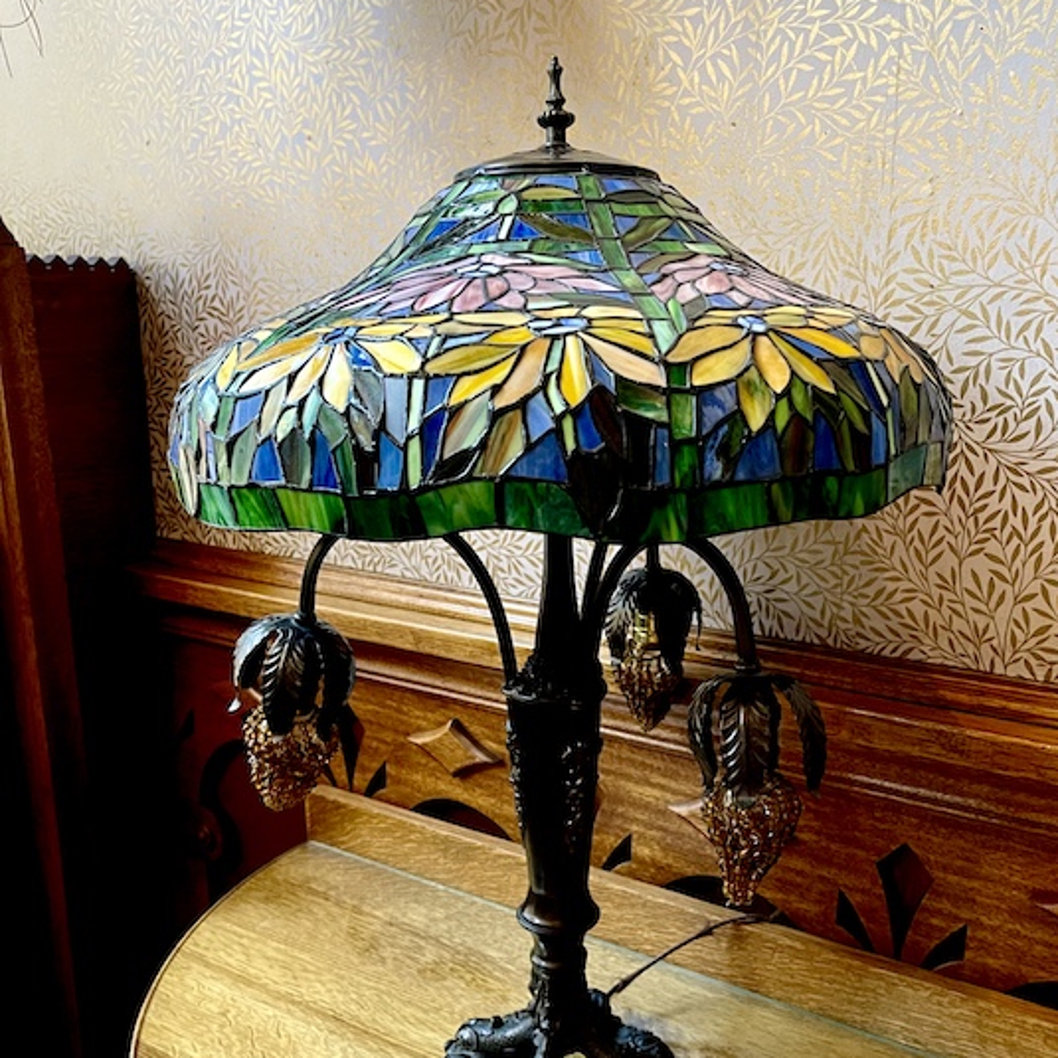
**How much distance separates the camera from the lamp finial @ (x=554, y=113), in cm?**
101.6 centimetres

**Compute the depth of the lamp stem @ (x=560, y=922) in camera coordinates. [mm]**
1103 millimetres

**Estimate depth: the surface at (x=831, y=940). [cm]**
135.9 centimetres

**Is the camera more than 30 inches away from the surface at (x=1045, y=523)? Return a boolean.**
True

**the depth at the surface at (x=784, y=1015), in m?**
1.271 metres

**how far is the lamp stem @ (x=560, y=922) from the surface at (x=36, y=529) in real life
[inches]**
32.5 inches

